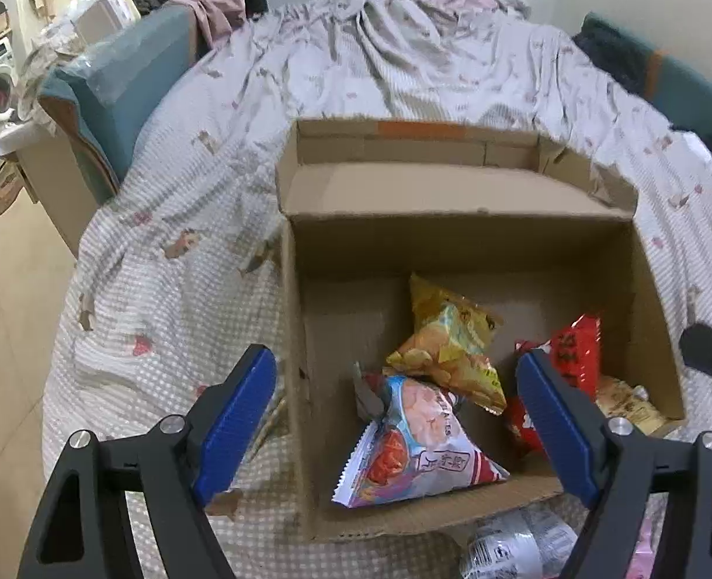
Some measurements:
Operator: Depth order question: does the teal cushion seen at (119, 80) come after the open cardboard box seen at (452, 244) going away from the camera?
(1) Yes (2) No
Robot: (1) Yes
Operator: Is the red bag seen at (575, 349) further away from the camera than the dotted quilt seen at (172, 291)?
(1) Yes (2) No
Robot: (2) No
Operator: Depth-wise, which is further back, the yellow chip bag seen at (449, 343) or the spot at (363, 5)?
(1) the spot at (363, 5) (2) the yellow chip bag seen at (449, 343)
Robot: (1) the spot at (363, 5)
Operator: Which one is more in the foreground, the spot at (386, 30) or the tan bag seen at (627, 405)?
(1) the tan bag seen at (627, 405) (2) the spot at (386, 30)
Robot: (1) the tan bag seen at (627, 405)
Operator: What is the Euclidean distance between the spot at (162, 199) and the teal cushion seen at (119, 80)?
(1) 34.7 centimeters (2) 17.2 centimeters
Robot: (2) 17.2 centimeters
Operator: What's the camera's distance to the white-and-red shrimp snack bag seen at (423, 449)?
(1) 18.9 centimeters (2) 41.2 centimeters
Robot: (1) 18.9 centimeters
